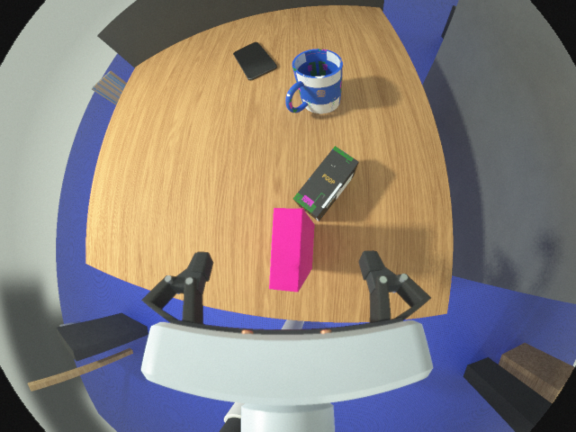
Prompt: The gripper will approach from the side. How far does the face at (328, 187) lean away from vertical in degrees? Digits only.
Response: 90

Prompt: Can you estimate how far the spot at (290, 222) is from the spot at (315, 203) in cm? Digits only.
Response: 9.7

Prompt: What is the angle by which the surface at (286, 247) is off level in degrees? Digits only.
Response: 0

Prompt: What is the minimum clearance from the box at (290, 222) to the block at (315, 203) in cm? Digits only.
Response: 0.7

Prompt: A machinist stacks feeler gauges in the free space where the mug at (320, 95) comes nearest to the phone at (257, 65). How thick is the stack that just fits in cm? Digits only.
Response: 10.3

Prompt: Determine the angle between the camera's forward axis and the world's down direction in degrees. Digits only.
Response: 13

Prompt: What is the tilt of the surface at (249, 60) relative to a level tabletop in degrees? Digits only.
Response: 0

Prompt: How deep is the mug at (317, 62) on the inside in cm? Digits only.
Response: 9.0

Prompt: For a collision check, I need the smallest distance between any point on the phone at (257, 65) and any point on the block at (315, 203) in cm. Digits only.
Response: 26.3

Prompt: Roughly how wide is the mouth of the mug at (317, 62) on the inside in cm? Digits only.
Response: 7.0

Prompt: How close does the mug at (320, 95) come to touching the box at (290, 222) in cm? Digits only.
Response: 17.8

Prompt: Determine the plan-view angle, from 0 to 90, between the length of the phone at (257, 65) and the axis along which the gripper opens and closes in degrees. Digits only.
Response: 66

